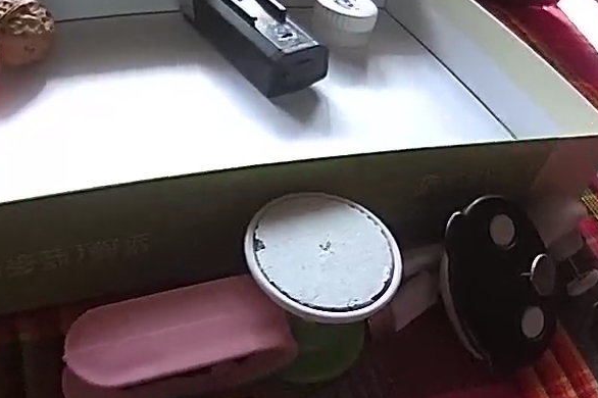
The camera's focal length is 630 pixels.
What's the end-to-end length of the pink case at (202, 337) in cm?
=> 4.4
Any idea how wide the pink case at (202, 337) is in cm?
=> 2.1
